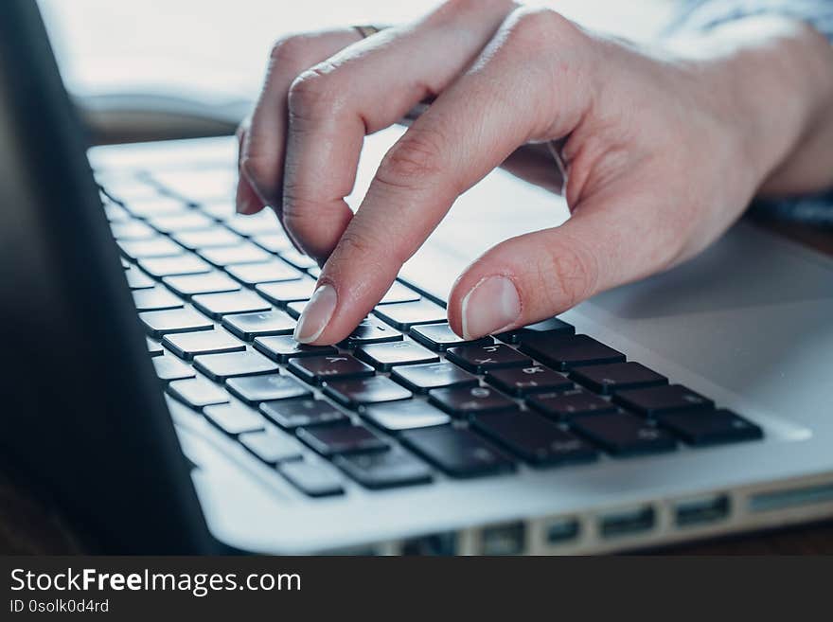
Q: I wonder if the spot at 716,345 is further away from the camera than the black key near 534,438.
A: Yes
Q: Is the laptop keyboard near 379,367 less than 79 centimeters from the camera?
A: Yes
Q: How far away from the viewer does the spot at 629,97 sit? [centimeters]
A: 41.8
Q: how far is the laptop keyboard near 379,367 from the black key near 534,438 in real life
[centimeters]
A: 5.4
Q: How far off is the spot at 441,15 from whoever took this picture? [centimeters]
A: 42.7
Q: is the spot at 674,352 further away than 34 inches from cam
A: No
